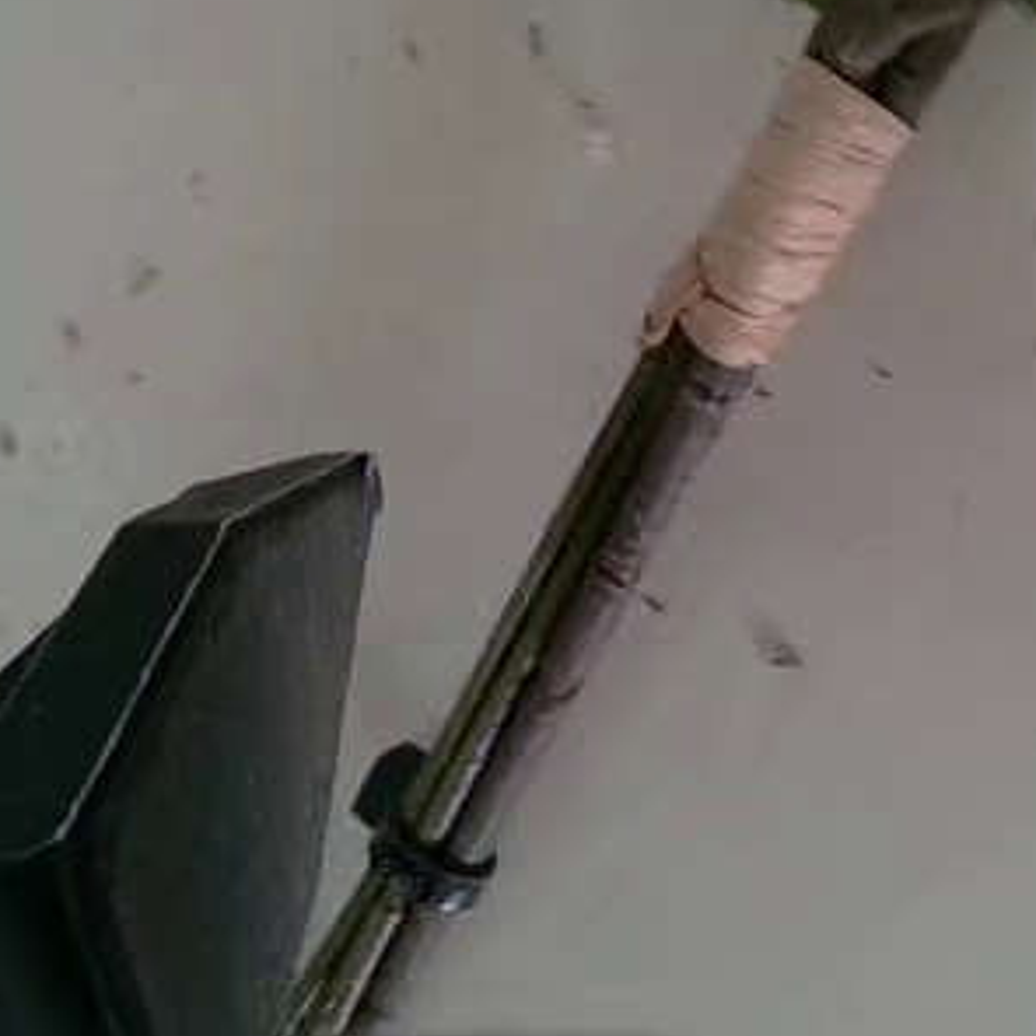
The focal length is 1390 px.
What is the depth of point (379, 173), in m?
0.154
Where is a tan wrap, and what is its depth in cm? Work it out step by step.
Location: (782, 215)
Edge pixels: (704, 352), (858, 93)
Span in the image = √((858 - 704)² + (352 - 93)²) = 301 px
Actual span ≈ 2.9 cm
Depth = focal length · actual span / span in the image = 1390 · 2.9 / 301 = 13.4 cm
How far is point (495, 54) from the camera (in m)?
0.152
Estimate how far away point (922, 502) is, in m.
0.146
